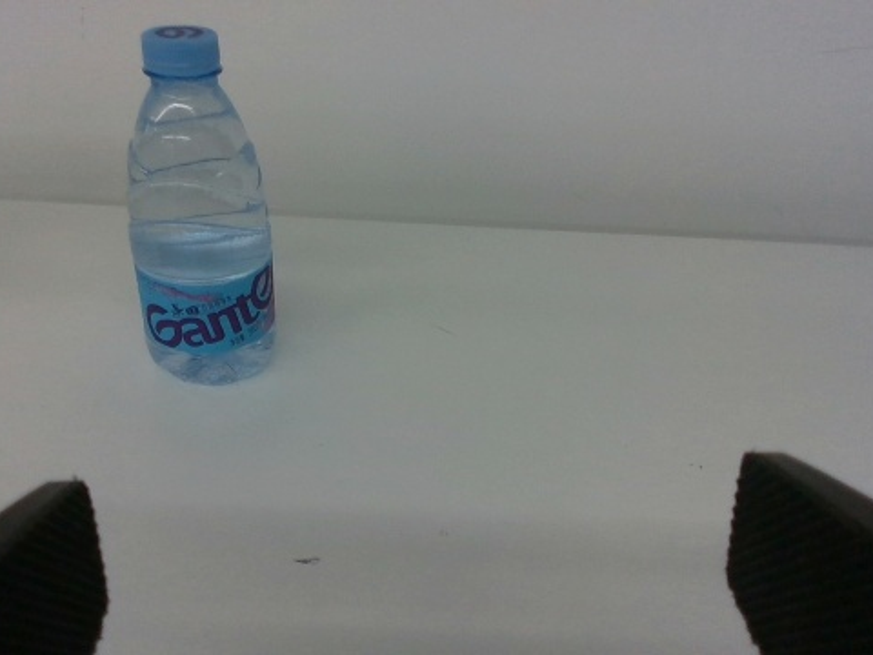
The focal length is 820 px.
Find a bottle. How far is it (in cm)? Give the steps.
Position in the image: (199, 224)
Edges: (129, 209), (262, 200)
Apparent size = sqrt((262 - 129)^2 + (209 - 200)^2) = 133 px
True size ≈ 6.0 cm
Depth = focal length * true size / apparent size = 820 * 6.0 / 133 = 37.0 cm
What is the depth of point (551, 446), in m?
0.388
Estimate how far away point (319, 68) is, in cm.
58.9
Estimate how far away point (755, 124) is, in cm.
60.9
